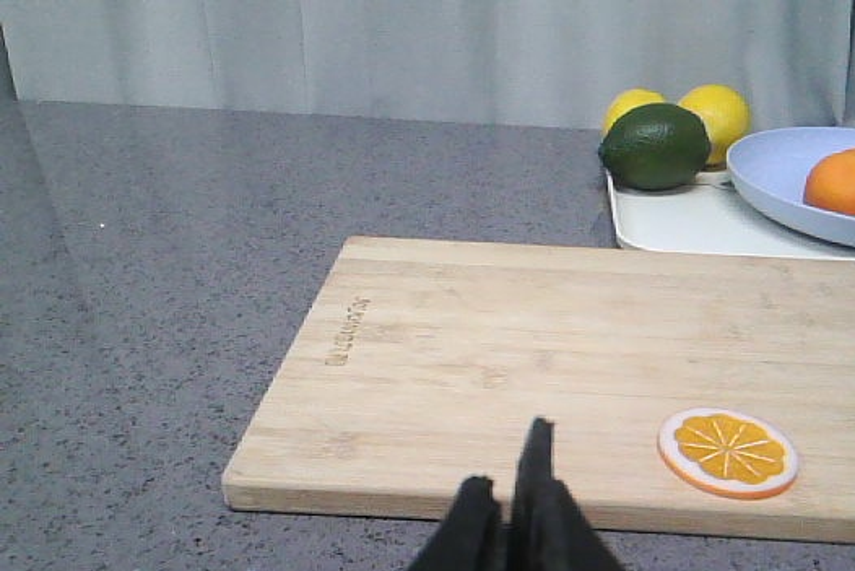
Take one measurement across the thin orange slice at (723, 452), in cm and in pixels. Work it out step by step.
Actual size ≈ 5.7 cm
Opposite edges: (659, 436), (796, 471)
Apparent size = sqrt((796 - 659)^2 + (471 - 436)^2) = 141 px
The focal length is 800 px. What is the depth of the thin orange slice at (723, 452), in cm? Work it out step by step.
Depth = focal length * actual size / apparent size = 800 * 5.7 / 141 = 32.3 cm
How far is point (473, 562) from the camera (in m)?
0.09
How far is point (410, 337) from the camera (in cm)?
41.7
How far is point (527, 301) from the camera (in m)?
0.45
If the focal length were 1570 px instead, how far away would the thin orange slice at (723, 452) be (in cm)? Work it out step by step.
Depth = focal length * actual size / apparent size = 1570 * 5.7 / 141 = 63.5 cm
